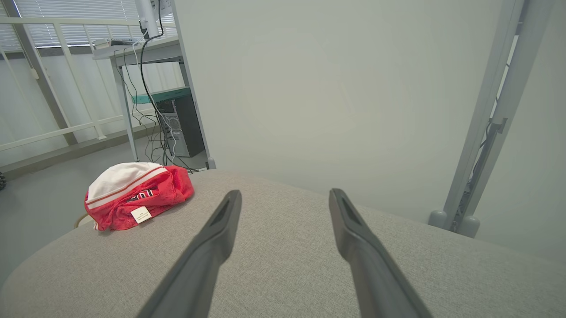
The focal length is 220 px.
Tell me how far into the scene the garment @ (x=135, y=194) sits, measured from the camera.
~0.441 metres
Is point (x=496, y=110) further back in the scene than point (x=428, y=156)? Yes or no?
no
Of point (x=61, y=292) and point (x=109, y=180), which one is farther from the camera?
point (x=109, y=180)
